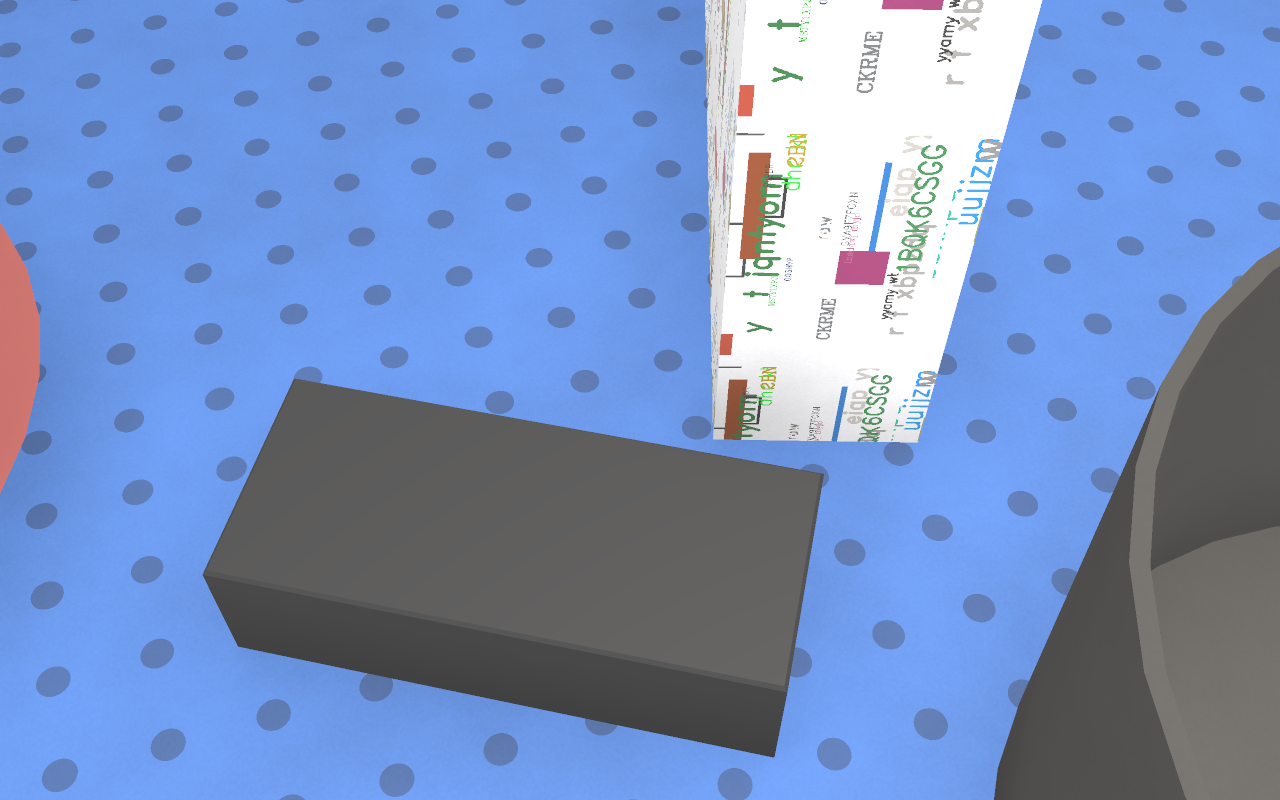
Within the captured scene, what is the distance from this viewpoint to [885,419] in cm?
34.6

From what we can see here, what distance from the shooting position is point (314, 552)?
0.967ft

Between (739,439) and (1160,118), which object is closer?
(739,439)

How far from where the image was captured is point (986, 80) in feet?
0.853

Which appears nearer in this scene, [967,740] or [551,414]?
[967,740]

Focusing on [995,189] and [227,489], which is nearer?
[227,489]

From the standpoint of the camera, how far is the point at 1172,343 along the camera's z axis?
37.4cm

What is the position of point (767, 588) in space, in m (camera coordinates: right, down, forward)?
(0.027, 0.039, 0.290)

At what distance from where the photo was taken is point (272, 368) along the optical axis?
368mm

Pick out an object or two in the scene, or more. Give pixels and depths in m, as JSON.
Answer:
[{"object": "box", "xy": [522, 563], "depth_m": 0.293}]

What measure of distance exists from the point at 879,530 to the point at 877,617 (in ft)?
0.078

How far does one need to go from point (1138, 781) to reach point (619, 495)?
135 mm

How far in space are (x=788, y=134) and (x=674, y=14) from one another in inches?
7.94

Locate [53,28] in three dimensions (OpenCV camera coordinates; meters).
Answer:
(-0.191, -0.121, 0.453)

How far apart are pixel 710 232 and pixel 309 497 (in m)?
0.143

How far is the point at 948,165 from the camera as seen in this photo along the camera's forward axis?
277mm

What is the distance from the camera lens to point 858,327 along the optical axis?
1.042ft

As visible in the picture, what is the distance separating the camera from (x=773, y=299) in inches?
12.22
